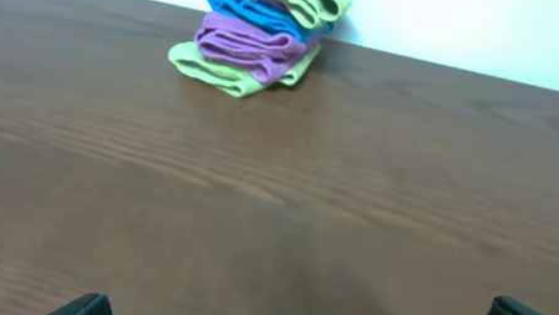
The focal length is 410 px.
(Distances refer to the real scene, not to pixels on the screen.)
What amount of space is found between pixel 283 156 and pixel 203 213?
10.0cm

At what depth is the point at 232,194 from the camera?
33.0 centimetres

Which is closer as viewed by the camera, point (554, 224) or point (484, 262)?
point (484, 262)

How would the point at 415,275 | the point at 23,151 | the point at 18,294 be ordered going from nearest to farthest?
the point at 18,294 → the point at 415,275 → the point at 23,151

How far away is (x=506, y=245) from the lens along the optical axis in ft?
1.055

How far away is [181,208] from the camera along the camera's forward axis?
0.312 metres

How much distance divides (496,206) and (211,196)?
0.255 meters

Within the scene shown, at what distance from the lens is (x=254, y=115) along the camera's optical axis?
42.2 centimetres

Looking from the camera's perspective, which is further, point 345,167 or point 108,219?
point 345,167

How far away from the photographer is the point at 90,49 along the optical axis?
1.590ft

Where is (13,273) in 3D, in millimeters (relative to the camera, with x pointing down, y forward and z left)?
(72, 254, 166)

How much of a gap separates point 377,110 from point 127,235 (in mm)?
303

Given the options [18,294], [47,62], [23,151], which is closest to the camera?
[18,294]

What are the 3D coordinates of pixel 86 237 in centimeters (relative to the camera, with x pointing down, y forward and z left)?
(5.5, 28.1, 13.3)

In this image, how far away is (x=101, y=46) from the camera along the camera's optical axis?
0.491m

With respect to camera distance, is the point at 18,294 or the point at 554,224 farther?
the point at 554,224

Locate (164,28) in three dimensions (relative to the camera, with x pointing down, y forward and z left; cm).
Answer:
(-17.3, 55.4, 15.3)

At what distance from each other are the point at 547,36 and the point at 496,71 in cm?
7.7

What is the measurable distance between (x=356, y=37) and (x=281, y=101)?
23.4 cm

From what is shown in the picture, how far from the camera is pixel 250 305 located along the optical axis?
0.256 metres

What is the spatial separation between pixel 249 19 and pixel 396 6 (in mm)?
248

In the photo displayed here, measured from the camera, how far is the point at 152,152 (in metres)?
0.357

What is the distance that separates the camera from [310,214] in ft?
1.059
